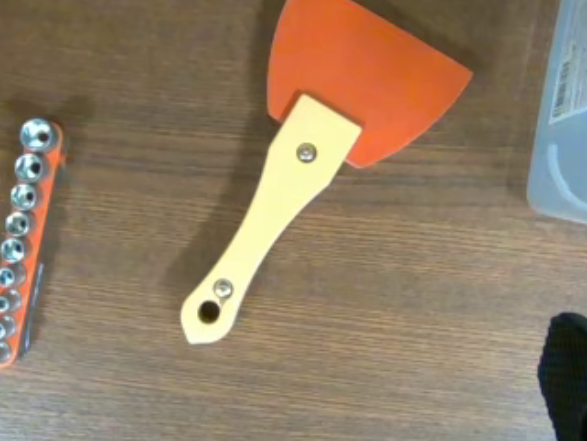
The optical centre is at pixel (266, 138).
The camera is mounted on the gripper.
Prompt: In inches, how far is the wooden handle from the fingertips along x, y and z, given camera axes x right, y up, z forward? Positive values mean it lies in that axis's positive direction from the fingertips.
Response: 1.0, 1.3, 7.5

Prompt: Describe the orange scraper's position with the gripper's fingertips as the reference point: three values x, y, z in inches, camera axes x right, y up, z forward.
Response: 1.9, 2.4, 7.7

